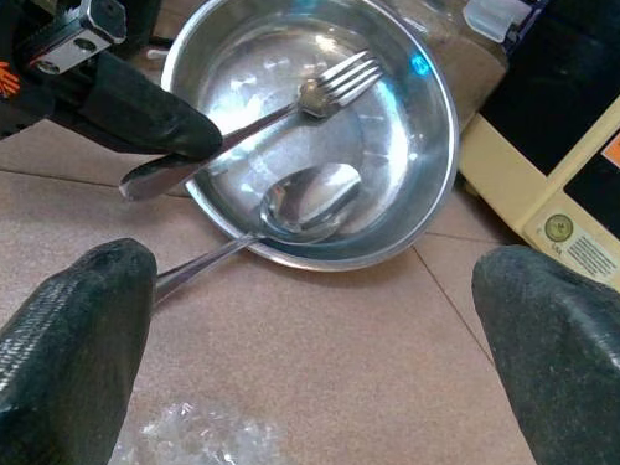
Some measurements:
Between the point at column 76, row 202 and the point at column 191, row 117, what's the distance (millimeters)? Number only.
67
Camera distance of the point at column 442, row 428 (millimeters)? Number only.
219
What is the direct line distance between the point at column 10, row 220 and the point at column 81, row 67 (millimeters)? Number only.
75
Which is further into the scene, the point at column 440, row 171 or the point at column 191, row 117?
point at column 440, row 171
